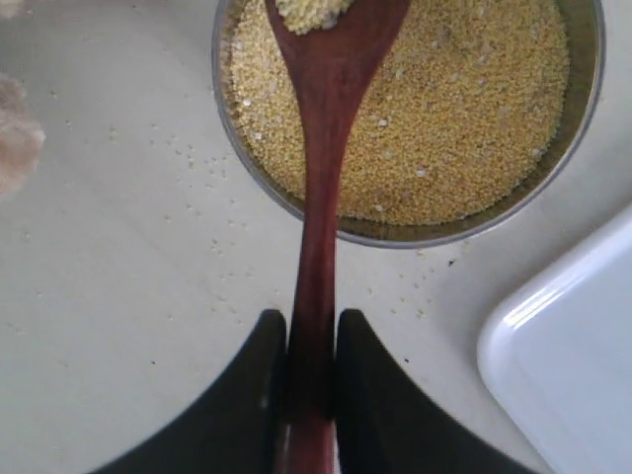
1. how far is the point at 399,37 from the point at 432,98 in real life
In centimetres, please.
3.1 cm
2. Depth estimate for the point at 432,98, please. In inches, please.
7.9 in
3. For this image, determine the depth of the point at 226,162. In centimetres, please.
25.1 cm
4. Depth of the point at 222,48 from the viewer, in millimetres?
181 mm
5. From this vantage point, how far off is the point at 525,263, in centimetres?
23.9 cm
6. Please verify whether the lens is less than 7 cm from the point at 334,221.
Nope
